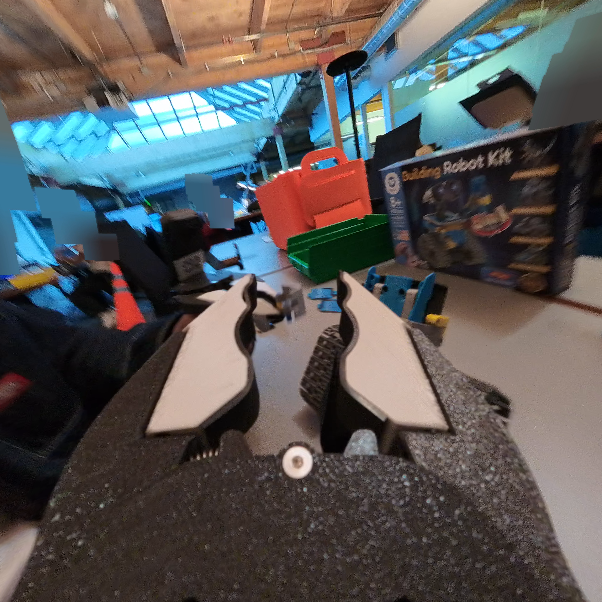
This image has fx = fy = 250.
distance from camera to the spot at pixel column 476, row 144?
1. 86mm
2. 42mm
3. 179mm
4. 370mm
4
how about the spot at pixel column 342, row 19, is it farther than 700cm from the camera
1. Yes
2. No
2
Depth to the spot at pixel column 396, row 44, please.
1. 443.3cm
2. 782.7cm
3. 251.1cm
1
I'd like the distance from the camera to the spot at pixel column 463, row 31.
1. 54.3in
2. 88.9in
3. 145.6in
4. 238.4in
3
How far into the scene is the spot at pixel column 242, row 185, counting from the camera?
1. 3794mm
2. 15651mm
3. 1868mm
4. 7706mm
1
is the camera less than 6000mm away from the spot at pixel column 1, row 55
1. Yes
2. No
1
